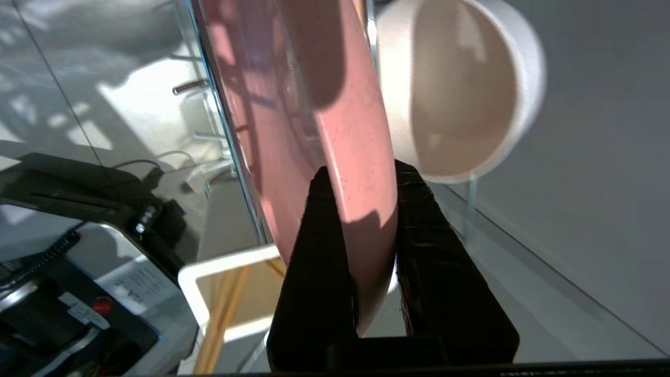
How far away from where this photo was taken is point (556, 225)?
0.32 metres

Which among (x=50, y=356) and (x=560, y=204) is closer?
(x=560, y=204)

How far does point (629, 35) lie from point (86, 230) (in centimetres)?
68.5

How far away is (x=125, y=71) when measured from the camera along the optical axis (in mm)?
623

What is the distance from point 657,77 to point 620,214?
103 mm

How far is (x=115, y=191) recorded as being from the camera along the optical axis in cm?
73.0

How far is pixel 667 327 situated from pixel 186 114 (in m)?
0.71

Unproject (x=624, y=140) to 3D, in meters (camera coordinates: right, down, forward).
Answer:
(0.211, -0.038, 0.244)

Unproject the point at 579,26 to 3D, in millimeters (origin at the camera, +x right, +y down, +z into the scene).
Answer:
(186, -126, 254)

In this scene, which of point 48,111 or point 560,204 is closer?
point 560,204

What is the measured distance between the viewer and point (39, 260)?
0.53 meters

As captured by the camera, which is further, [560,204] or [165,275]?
[165,275]

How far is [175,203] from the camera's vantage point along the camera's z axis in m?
0.75

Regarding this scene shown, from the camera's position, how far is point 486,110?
20.8 cm

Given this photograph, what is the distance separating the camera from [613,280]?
0.28 m

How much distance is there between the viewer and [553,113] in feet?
0.97

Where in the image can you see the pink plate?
[324, 104]

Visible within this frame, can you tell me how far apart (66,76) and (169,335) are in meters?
0.53
